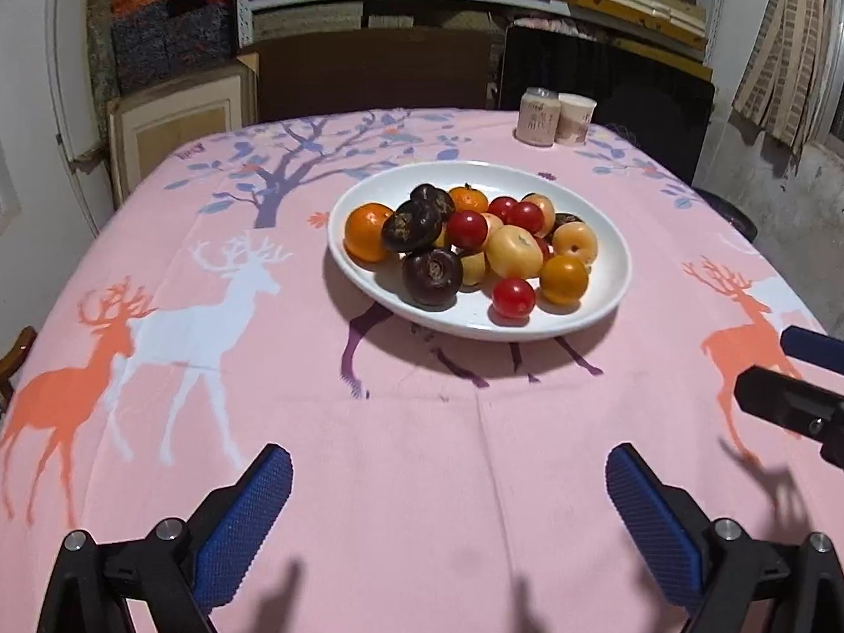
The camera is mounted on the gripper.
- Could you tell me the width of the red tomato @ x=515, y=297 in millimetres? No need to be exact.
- 30 millimetres
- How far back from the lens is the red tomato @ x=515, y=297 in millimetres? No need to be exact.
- 255 millimetres
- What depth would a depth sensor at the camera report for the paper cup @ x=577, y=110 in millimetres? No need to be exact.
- 526 millimetres
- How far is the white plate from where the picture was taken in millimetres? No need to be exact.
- 280 millimetres
